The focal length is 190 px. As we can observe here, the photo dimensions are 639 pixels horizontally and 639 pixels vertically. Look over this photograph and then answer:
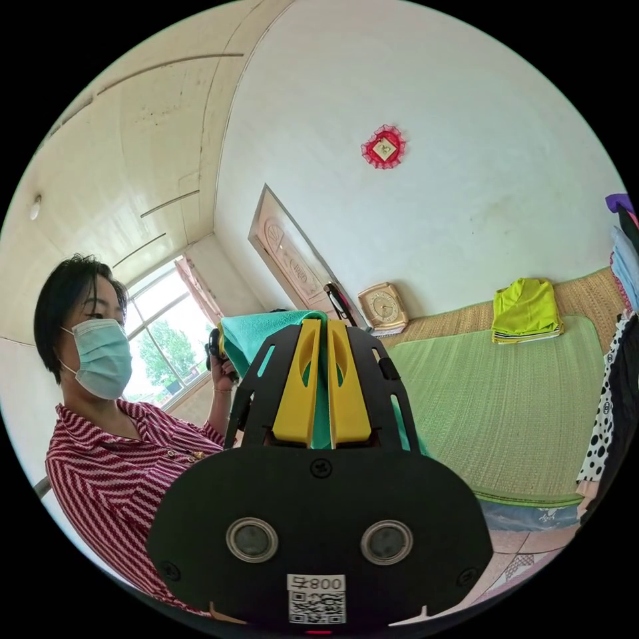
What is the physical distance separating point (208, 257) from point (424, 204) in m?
3.62

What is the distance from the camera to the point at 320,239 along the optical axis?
1.46 m

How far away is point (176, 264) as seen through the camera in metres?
2.74

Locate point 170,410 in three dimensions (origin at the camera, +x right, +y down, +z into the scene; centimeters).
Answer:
(-255.5, 144.6, 234.3)

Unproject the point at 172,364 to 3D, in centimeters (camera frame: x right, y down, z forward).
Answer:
(-268.6, 71.0, 269.3)

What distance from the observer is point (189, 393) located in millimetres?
2591

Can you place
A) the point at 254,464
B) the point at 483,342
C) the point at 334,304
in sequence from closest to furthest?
the point at 254,464 < the point at 483,342 < the point at 334,304

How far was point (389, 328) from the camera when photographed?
134.8cm

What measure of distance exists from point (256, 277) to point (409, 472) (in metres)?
3.11

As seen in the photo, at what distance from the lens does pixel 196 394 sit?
2.64 m

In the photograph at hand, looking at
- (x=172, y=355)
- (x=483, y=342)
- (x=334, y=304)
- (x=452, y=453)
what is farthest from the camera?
(x=172, y=355)

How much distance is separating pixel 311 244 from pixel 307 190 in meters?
0.48

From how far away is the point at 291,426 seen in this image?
0.201 ft

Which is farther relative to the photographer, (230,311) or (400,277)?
(230,311)

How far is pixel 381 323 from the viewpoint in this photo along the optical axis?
142.7cm

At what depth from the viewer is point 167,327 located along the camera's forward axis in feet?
9.10

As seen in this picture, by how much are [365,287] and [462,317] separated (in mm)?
754

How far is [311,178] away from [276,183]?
1.487 ft

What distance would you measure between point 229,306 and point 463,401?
340.0cm

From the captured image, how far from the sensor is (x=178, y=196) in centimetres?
168.7

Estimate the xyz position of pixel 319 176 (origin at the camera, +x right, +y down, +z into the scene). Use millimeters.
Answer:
(-8, -1043, 1061)

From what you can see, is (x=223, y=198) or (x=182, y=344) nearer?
(x=223, y=198)

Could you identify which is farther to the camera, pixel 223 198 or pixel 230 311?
pixel 230 311
